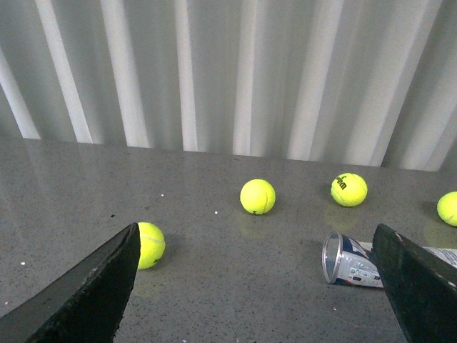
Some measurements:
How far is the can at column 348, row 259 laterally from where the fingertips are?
Right by 15.5 centimetres.
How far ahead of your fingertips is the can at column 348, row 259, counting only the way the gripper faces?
~20.1 centimetres.
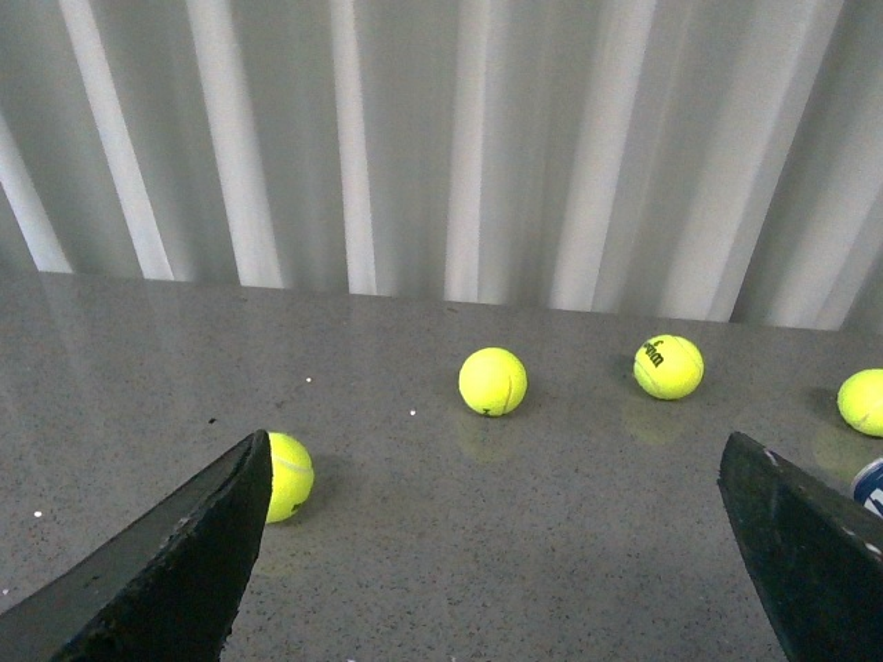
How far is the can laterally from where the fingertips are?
Right by 28.0 centimetres.
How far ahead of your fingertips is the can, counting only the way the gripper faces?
~19.2 centimetres.
